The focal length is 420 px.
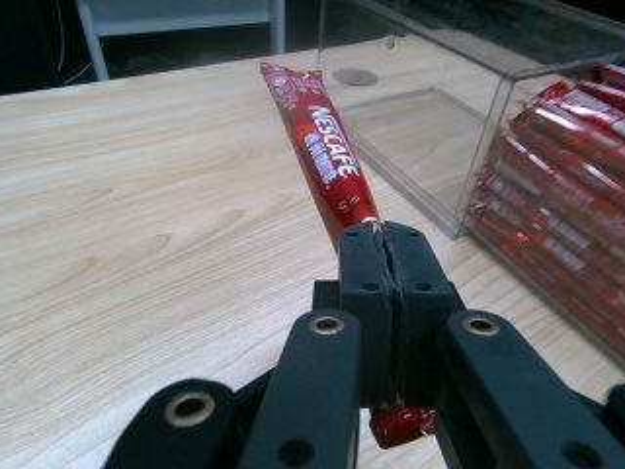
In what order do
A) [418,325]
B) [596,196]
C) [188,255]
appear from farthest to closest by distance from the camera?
[188,255]
[596,196]
[418,325]

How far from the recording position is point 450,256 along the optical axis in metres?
0.265

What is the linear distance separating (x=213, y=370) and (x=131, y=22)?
1632 millimetres

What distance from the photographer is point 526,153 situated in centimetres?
22.1

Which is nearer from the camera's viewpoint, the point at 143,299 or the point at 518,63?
the point at 143,299

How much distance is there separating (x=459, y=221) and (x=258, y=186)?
5.56 inches

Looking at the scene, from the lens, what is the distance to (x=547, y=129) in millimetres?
210

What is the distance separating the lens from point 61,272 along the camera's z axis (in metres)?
0.238

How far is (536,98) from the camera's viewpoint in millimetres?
228

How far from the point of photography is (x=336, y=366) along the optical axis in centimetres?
6.2

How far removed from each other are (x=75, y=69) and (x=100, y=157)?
1.489 metres

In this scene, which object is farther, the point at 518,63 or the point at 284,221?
the point at 518,63

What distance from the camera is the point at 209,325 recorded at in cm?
21.8

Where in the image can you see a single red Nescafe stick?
[327,155]

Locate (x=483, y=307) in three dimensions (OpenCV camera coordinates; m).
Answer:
(0.097, 0.042, 0.236)

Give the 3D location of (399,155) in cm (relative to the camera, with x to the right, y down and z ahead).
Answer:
(6.1, -5.6, 29.5)

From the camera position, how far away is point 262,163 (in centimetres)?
33.0

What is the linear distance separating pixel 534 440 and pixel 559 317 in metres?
0.219
